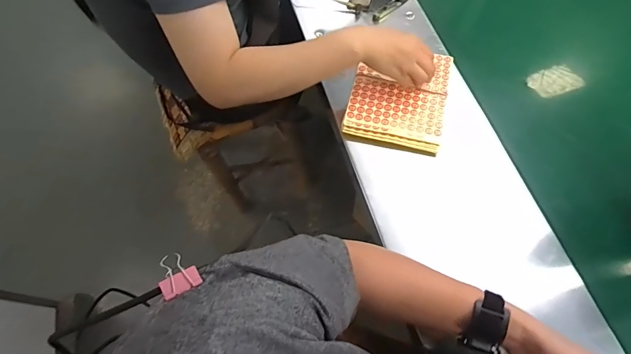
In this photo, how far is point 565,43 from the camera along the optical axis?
4.716 ft

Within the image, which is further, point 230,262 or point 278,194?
point 278,194

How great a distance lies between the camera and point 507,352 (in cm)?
42.4

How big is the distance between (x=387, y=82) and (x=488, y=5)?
1.450 meters

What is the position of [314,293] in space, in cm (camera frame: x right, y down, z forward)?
(-0.1, 9.4, 30.1)

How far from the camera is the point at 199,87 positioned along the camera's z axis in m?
0.573

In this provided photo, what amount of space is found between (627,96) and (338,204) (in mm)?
1024

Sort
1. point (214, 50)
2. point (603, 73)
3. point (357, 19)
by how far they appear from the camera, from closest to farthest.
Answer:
point (214, 50) → point (357, 19) → point (603, 73)

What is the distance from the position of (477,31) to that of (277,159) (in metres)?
1.244

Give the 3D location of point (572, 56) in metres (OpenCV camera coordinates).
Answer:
(0.957, -0.449, 1.404)

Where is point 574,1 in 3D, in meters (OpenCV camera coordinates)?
(0.957, -0.651, 1.390)

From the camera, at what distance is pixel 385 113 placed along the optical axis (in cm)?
60.9

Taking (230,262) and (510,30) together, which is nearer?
(230,262)

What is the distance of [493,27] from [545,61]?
0.318 metres

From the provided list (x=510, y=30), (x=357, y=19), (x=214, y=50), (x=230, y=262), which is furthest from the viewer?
(x=510, y=30)

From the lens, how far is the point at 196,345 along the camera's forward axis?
0.661 ft

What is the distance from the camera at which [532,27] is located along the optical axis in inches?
61.39

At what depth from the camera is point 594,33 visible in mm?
1332

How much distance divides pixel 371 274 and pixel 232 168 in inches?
32.02

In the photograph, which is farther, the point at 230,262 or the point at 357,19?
the point at 357,19

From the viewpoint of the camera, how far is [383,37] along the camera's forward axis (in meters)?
0.550

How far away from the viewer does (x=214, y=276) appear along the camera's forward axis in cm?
26.4

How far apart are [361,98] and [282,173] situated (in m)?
0.801
